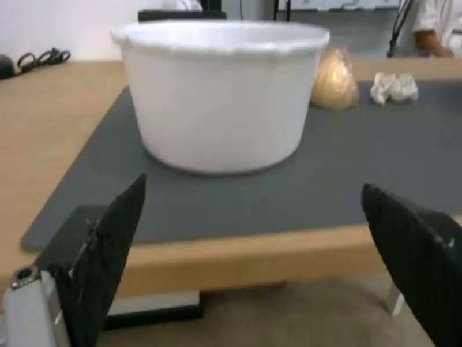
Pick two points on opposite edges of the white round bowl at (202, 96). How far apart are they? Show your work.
Actual size ~ 17.7 cm
Opposite edges: (131, 96), (310, 96)
Size in the image = 310 - 131 = 179 px
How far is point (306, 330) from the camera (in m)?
1.128
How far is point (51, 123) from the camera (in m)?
0.388
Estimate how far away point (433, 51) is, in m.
1.743
